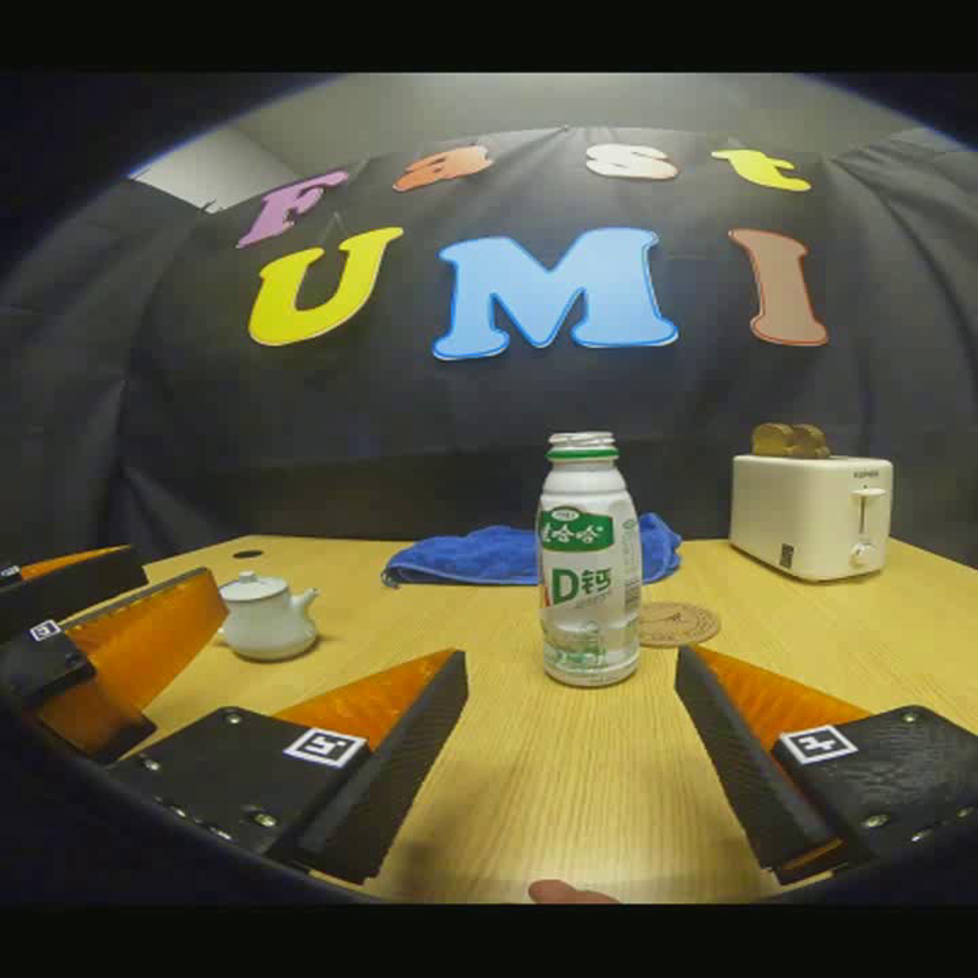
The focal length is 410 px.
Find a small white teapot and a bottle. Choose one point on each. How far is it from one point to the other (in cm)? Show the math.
Small white teapot: pixel (268, 629), depth ≈ 25.2 cm
Bottle: pixel (588, 520), depth ≈ 22.8 cm
Offset across the image ≈ 25.8 cm
Depth offset = 25.2 − 22.8 = 2.4 cm
Total distance = √(offset across the image² + depth offset²) = √(25.8² + 2.4²) = 25.9 cm
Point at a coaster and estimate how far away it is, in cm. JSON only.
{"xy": [673, 622], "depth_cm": 32.2}
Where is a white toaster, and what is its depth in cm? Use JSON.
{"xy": [811, 504], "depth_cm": 37.5}
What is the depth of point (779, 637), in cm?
27.8
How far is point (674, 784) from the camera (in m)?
0.147
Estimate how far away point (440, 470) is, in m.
0.603
